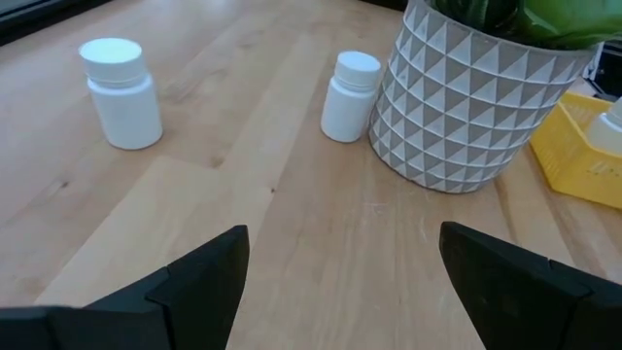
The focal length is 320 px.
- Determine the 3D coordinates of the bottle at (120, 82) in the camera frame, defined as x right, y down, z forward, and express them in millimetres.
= (-126, -62, 202)
